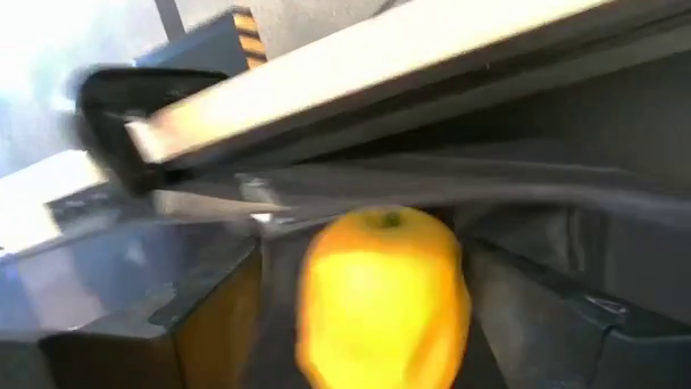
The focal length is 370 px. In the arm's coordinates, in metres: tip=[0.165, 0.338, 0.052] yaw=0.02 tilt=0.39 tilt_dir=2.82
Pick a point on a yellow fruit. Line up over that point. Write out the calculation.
Yellow fruit: at (384, 305)
Spot straight below the gripper: (364, 252)
Gap right in the picture ≈ 0.010 m
Gap up in the picture ≈ -0.007 m
Picture right, in the arm's axes = (cos(yaw), sin(yaw)) = (cos(0.02), sin(0.02)) = (1.000, 0.020)
Picture up, in the arm's axes = (-sin(yaw), cos(yaw)) = (-0.020, 1.000)
Move = gap right * picture right + gap up * picture up = 0.010 * (1.000, 0.020) + (-0.007) * (-0.020, 1.000) = (0.010, -0.007) m
Target = tip + move = (0.165, 0.338) + (0.010, -0.007) = (0.175, 0.331) m
Length of the move = sqrt(0.010^2 + (-0.007)^2) = 0.012 m
Lined up before the move (within 0.02 m)? 0.012 < 0.02, so yes
